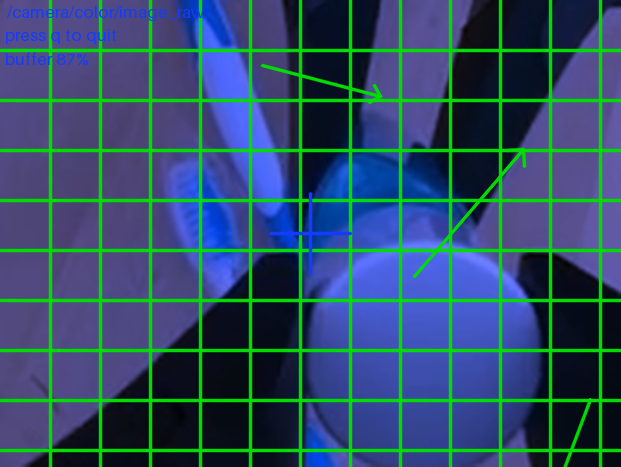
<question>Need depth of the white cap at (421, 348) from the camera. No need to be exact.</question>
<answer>0.09 meters</answer>
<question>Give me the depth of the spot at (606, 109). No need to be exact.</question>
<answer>0.32 meters</answer>
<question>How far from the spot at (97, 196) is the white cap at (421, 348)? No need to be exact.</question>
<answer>0.20 meters</answer>
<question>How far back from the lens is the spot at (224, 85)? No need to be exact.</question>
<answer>0.28 meters</answer>
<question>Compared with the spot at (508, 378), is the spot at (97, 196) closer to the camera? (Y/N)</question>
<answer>N</answer>
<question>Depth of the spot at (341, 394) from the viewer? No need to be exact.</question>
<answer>0.09 meters</answer>
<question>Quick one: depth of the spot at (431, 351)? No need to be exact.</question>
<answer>0.09 meters</answer>
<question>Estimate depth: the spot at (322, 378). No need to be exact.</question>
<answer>0.09 meters</answer>
